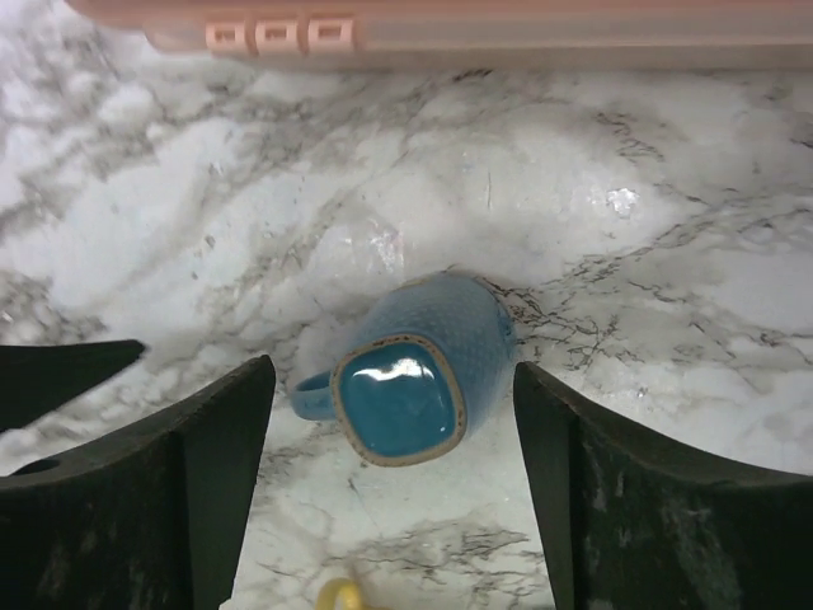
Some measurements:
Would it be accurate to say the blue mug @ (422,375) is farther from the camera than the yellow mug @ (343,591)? No
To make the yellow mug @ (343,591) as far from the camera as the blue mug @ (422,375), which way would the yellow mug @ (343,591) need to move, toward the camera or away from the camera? Toward the camera
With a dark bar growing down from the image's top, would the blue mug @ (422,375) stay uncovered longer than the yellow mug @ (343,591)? No
